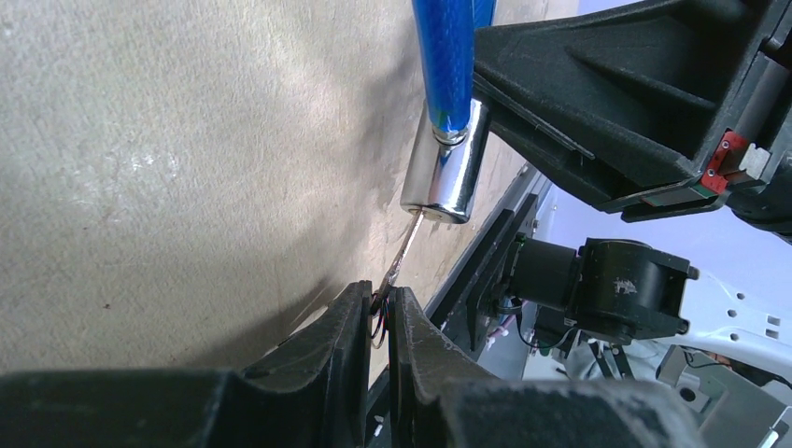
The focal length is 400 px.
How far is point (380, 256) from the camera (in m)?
0.19
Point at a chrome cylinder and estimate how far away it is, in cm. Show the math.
Position in the image: (441, 181)
Opposite edges: (412, 151), (479, 165)
Apparent span = sqrt((479 - 412)^2 + (165 - 151)^2) = 68 px
Actual span: about 2.3 cm
Distance = focal length * actual span / apparent span = 400 * 2.3 / 68 = 13.5 cm
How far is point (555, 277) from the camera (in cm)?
37.8
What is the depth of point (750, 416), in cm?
64.9
